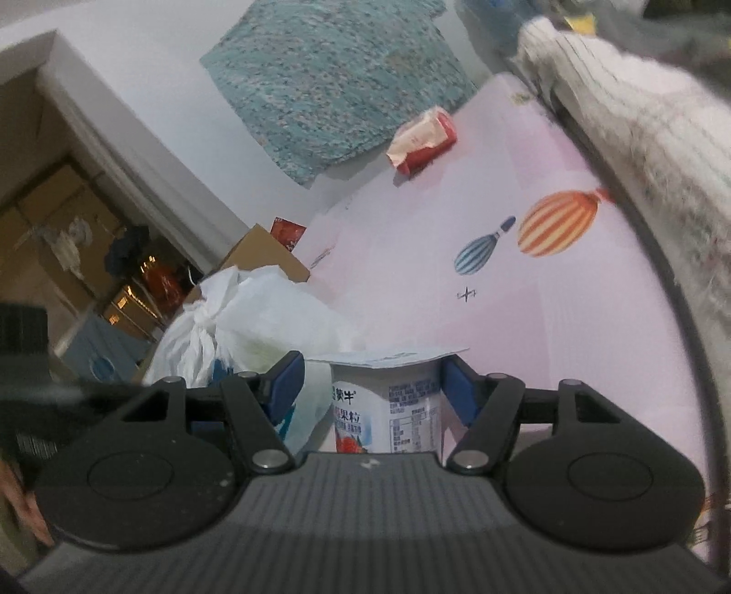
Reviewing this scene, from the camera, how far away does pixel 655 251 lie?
0.14 metres

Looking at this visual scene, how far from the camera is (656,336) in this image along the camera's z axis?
0.12m

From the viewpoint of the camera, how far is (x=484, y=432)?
0.224 ft

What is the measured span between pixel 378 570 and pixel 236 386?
0.07 metres

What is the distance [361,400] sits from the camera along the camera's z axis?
0.418 feet

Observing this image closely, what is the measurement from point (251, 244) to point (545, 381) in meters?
0.46

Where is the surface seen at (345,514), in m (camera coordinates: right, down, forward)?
(-0.004, 0.035, 0.047)

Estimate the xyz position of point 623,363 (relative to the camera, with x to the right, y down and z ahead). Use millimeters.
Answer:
(117, 32, 125)

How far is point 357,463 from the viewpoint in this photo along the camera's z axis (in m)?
0.06

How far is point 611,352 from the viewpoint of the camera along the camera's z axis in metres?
0.14

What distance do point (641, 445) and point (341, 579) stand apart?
67mm

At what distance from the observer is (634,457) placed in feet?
0.16

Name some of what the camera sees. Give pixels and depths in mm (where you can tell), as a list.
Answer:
- white strawberry yogurt cup (389, 406): 127 mm
- cardboard box (265, 255)
- doorway (68, 228)
- pink table cover (525, 329)

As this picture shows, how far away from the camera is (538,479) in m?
0.05

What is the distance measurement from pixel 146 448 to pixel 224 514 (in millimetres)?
25
